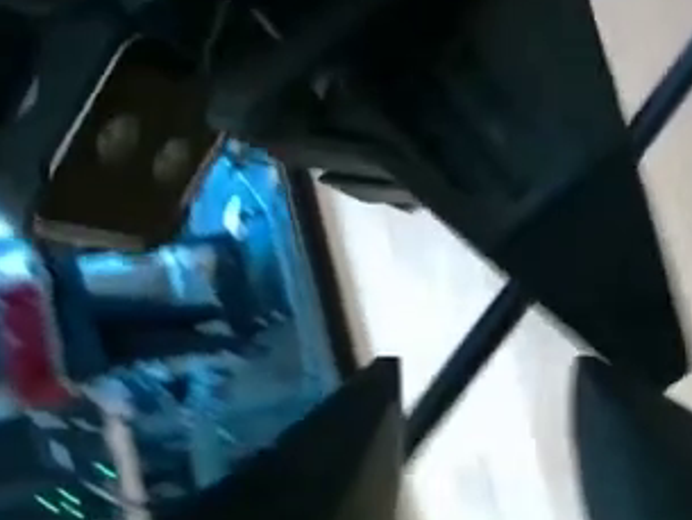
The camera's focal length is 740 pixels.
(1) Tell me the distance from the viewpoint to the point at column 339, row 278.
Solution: 54.6cm
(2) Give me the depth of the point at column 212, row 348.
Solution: 349.6cm
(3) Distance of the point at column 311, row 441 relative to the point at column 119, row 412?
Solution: 337.3cm
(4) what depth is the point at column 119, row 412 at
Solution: 324.9cm
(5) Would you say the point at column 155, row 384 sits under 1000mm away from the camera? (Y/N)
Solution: N
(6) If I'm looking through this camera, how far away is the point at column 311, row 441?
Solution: 7.9cm
